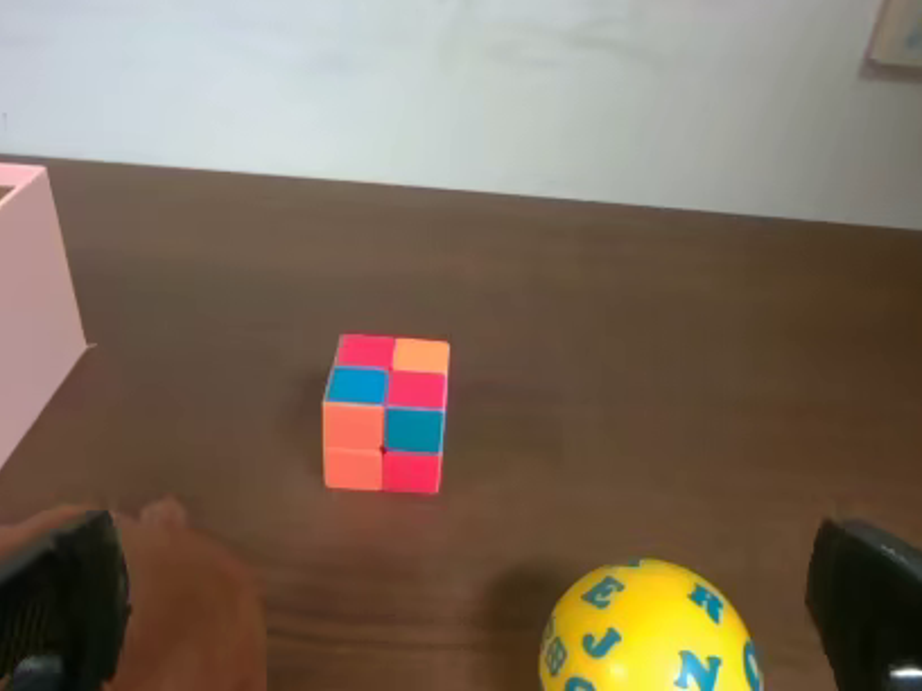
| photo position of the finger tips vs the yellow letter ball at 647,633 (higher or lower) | Higher. |
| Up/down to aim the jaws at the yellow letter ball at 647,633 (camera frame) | Down. |
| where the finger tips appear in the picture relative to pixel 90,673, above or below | Above. |
